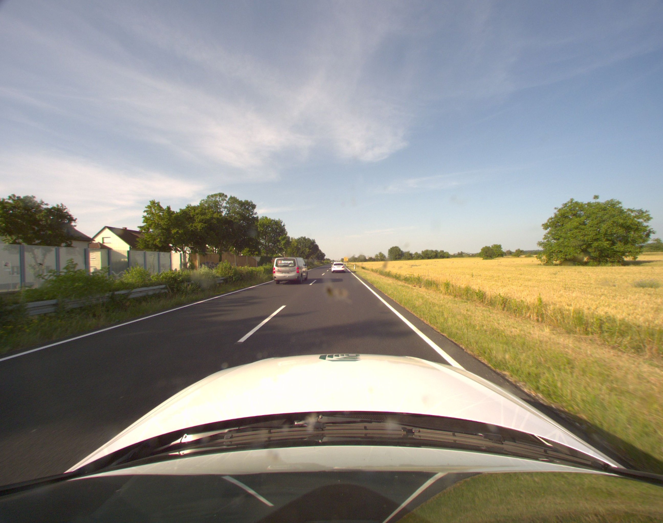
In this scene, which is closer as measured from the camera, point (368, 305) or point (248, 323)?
point (248, 323)

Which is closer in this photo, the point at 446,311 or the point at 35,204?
the point at 446,311

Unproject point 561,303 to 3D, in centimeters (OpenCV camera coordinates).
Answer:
(803, 153, 883)

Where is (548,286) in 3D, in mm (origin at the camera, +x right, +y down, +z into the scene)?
(12375, 1496, 14442)

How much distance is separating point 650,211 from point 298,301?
49.9m

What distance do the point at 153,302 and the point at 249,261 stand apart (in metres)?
46.3

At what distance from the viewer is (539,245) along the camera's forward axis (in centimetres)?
3913

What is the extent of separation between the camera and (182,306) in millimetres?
8796

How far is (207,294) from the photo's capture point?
1184 centimetres

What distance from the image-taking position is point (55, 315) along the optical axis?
633cm

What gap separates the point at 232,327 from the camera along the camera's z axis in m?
5.93

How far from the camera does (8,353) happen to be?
443 cm

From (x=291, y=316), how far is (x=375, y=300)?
3.71 m

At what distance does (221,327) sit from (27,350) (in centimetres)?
324

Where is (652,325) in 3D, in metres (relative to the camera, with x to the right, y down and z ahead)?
(7.20, 1.46, 5.64)

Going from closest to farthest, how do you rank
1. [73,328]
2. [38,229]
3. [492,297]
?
[73,328] → [492,297] → [38,229]

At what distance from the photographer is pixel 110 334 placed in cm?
549

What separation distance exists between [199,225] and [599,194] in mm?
58641

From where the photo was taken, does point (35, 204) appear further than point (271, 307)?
Yes

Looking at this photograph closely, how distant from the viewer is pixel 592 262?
34425 millimetres

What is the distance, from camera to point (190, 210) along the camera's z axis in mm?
42708

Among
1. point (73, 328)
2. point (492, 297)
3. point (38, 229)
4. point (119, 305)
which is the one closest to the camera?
point (73, 328)

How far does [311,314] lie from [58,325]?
19.0 feet
